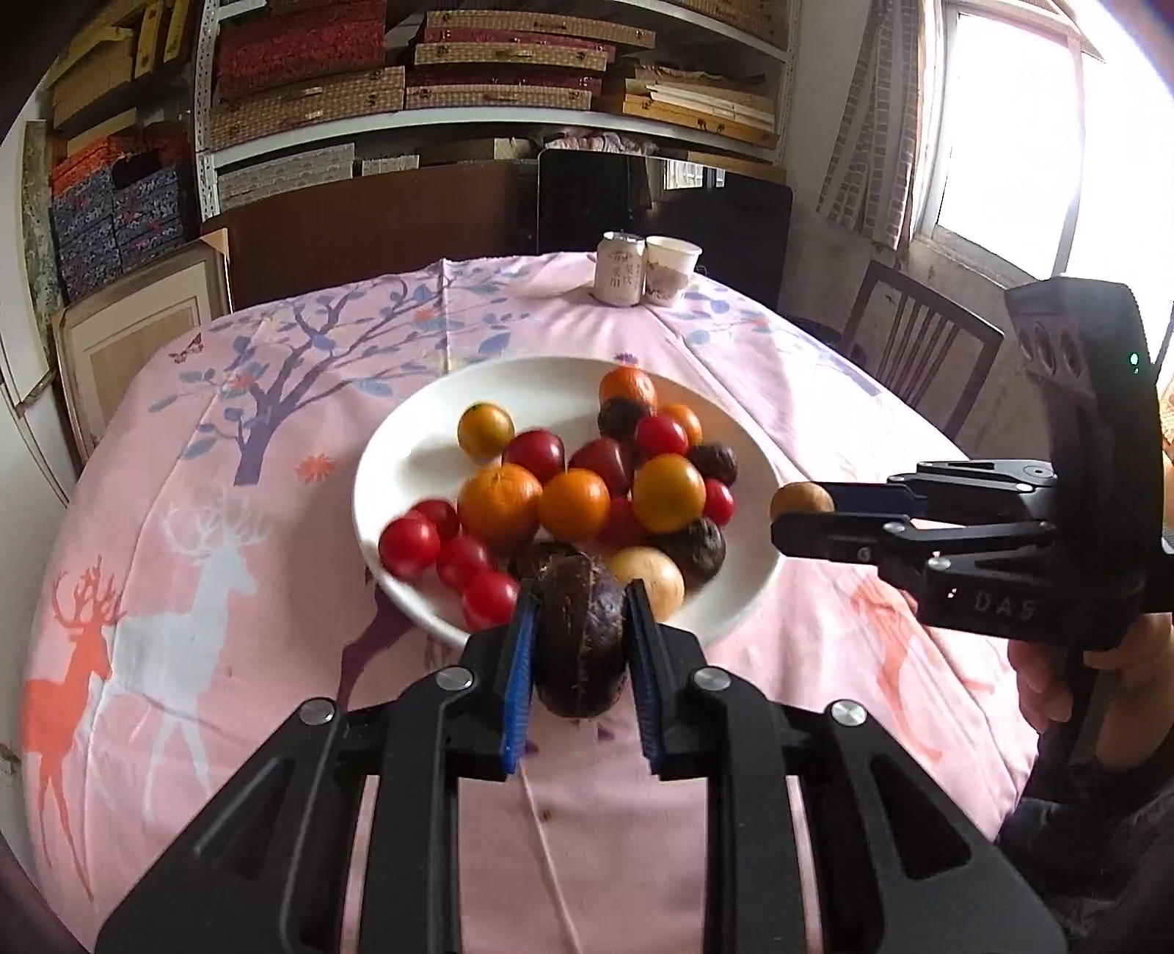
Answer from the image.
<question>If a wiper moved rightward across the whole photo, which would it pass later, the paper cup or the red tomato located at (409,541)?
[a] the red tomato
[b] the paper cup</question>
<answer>b</answer>
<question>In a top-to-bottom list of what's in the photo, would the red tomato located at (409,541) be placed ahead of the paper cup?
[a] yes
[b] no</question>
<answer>b</answer>
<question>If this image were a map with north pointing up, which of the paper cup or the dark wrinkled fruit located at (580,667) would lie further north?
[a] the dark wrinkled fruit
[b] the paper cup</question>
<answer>b</answer>
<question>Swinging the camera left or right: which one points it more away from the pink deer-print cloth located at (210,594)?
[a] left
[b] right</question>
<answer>b</answer>
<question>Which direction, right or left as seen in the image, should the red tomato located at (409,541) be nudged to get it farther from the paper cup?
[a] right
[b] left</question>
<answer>b</answer>
